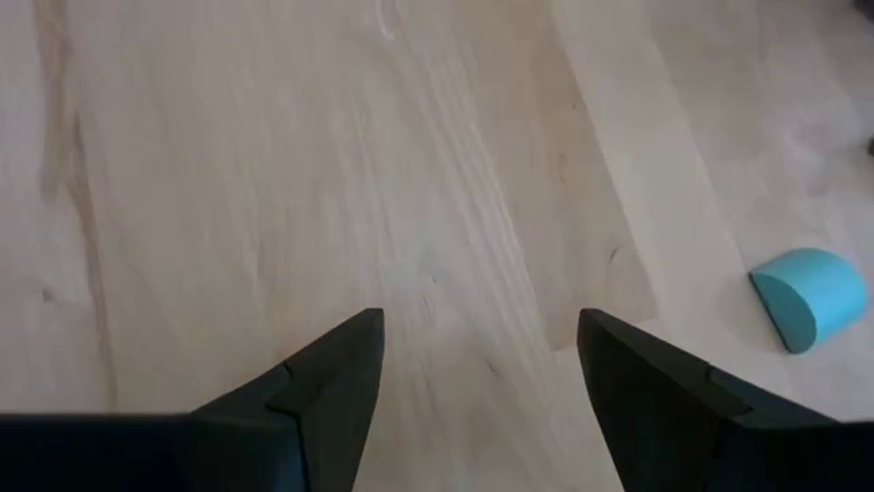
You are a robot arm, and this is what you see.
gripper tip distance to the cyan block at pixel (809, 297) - 6 in
